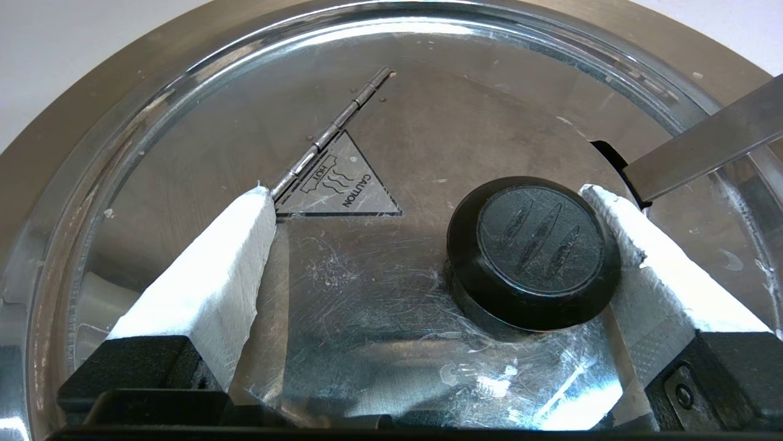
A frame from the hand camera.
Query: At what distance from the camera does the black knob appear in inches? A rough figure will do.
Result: 4 inches.
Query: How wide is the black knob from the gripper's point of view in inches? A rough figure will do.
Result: 2 inches.
